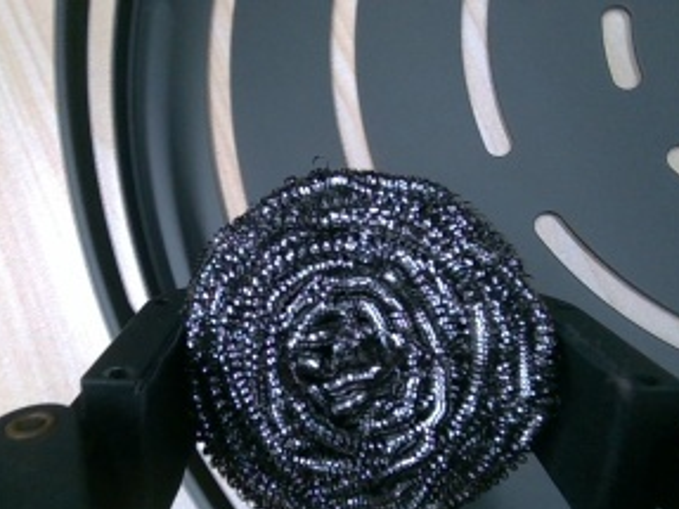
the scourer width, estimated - 0.053 meters.
